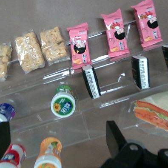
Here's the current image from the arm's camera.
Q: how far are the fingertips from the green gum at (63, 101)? 21.1cm
